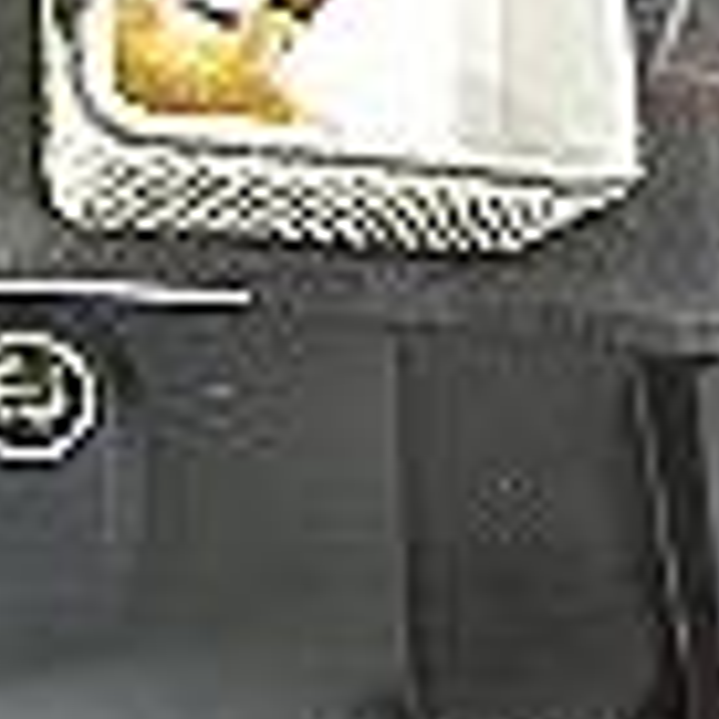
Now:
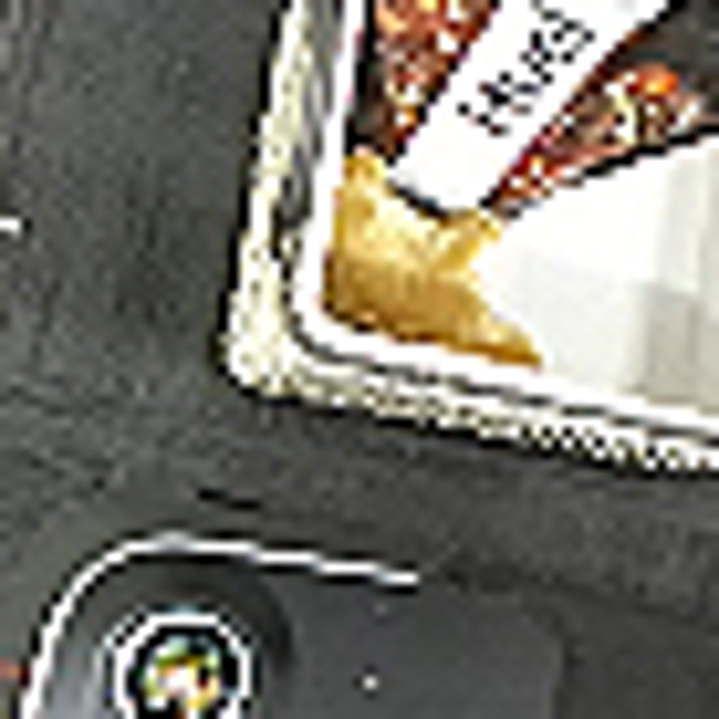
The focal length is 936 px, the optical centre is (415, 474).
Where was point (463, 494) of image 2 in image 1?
[316, 301]
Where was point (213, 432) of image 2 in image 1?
[58, 274]
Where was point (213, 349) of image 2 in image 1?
[40, 193]
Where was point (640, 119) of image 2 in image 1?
out of view
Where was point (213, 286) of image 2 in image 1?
[24, 132]
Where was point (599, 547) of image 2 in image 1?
[455, 334]
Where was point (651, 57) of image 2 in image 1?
out of view
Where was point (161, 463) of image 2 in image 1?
hidden
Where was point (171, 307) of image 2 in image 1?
out of view
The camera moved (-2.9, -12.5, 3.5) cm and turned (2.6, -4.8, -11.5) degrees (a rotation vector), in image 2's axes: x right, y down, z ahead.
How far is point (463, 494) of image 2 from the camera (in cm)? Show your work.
Match in image 1: (316, 301)
Lens distortion: small
Without the rotation = (316, 301) rotated by (-2.6, 4.8, 11.5) degrees = (426, 337)
Shift in y = 337 - 494 = -157 px
Pixels from centre = 337 - 474 = -137 px
Depth = (focal length × move down - pixels from centre × move ahead) / shift = (936 × (-12.5) - (-137) × 3.5) / (-157) = (-11700 - (-479.5)) / (-157) = -11220.5 / (-157) = 71.5 cm
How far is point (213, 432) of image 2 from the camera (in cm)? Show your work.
Match in image 1: (58, 274)
Lens distortion: small
Without the rotation = (58, 274) rotated by (-2.6, 4.8, 11.5) degrees = (188, 265)
Shift in y = 265 - 432 = -167 px
Pixels from centre = 265 - 474 = -209 px
Depth = (focal length × move down - pixels from centre × move ahead) / shift = (936 × (-12.5) - (-209) × 3.5) / (-167) = (-11700 - (-731.5)) / (-167) = -10968.5 / (-167) = 65.7 cm
